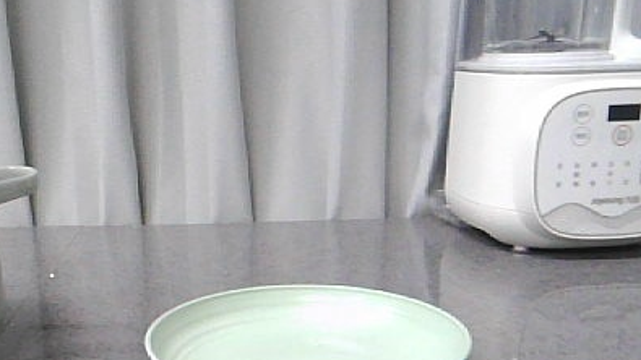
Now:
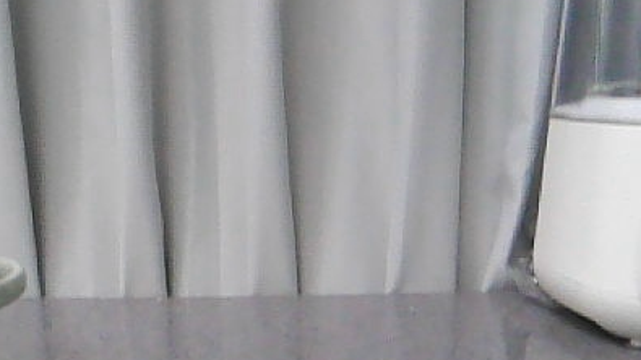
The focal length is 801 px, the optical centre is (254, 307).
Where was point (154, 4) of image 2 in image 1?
out of view
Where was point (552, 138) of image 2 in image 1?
[456, 88]
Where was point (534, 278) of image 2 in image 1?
[446, 204]
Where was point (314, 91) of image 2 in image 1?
[263, 48]
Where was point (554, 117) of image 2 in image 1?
[457, 70]
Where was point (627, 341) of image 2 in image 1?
[511, 247]
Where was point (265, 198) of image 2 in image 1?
[223, 140]
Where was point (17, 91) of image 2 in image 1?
[11, 49]
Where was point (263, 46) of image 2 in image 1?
[219, 9]
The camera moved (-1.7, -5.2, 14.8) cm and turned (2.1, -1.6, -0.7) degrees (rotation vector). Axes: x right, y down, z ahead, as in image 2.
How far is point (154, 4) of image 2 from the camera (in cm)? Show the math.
In image 1: out of view, so can't triangulate
Depth ≈ 70.7 cm
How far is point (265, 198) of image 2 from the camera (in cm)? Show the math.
In image 1: (223, 140)
Lens distortion: small
Without the rotation = (223, 140) rotated by (-2.1, 1.6, 0.7) degrees = (247, 170)
Parallax in y = 170 − 198 = -28 px
Pixels from centre = 170 − 307 = -137 px
Depth = (focal length × move down − pixels from centre × move ahead) ÷ parallax = (801 × (-5.2) − (-137) × 14.8) ÷ (-28) = (-4165.2 − (-2027.6)) ÷ (-28) = -2137.6 ÷ (-28) = 76.3 cm
